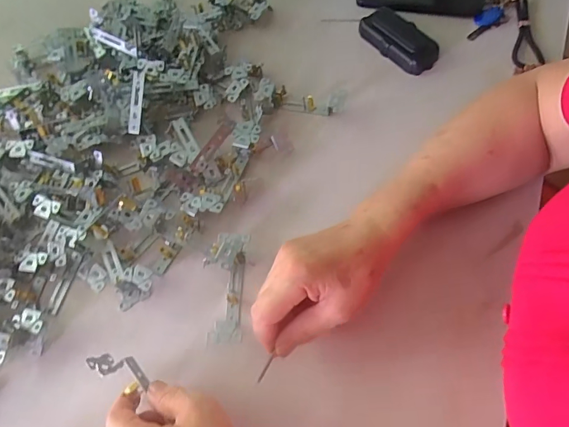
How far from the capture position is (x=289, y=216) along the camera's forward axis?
1.495ft

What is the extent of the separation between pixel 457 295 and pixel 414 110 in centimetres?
22.1

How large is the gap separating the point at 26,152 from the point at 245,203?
26.0cm

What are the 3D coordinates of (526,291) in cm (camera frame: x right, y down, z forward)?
(16.9, 5.4, 27.6)

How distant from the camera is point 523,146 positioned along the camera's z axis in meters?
0.364

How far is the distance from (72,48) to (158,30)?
0.109 m

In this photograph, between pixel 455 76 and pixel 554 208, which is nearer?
pixel 554 208

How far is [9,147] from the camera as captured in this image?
48.5 centimetres

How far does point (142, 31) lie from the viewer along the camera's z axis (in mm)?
563

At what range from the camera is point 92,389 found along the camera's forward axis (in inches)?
15.52

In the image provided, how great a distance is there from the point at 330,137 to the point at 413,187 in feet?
0.480

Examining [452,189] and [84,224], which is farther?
[84,224]

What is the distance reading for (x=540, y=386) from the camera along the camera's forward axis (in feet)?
0.751

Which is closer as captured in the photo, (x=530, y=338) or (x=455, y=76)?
(x=530, y=338)

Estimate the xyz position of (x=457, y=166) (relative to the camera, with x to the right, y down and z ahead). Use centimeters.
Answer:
(15.9, -4.3, 36.5)

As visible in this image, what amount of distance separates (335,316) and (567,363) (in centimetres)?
15.8

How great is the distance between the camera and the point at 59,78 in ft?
1.860

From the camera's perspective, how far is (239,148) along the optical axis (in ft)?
1.528

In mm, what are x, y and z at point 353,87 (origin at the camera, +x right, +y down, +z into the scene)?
(87, -159, 512)

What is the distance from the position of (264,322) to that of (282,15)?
1.403 feet

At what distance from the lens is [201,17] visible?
0.571 m

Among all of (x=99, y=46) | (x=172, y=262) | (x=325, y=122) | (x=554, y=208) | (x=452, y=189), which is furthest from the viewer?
(x=99, y=46)

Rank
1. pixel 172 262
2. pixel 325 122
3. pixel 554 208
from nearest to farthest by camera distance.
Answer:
pixel 554 208, pixel 172 262, pixel 325 122
